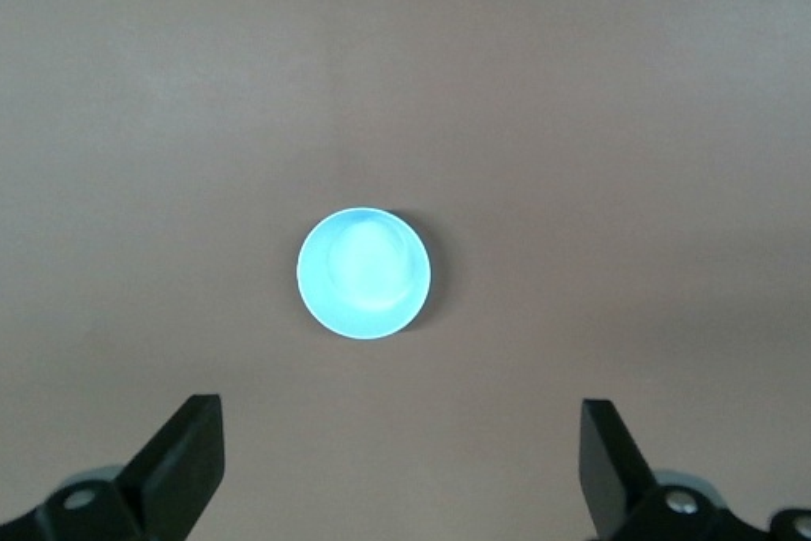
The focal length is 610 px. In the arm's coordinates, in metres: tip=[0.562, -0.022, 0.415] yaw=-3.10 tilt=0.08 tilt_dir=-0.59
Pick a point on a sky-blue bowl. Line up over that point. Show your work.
Sky-blue bowl: at (365, 261)
Going straight down, the gripper lands at: (459, 223)
Offset right in the picture ≈ -0.090 m
Offset up in the picture ≈ -0.034 m
Picture right, in the arm's axes = (cos(yaw), sin(yaw)) = (cos(-3.10), sin(-3.10)) = (-0.999, -0.042)
Picture up, in the arm's axes = (-sin(yaw), cos(yaw)) = (0.042, -0.999)
Move = offset right × picture right + offset up × picture up = -0.090 × (-0.999, -0.042) + (-0.034) × (0.042, -0.999) = (0.088, 0.038) m
Target = tip + move = (0.562, -0.022) + (0.088, 0.038) = (0.650, 0.016) m
Length of the move = √(0.088² + 0.038²) = 0.096 m
Lined up before moving (within 0.02 m)? 0.096 ≥ 0.02, so no
